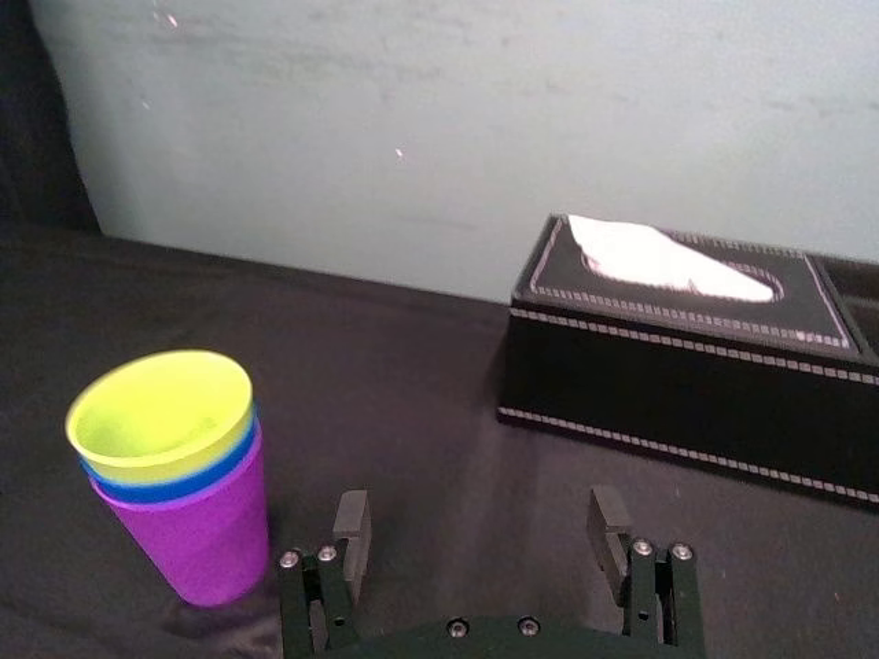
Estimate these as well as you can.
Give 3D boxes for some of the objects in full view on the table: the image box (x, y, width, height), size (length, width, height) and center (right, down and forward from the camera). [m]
1. purple plastic cup: [89, 427, 180, 180], [0.057, 0.019, 0.080], [-0.095, 0.092, 0.223] m

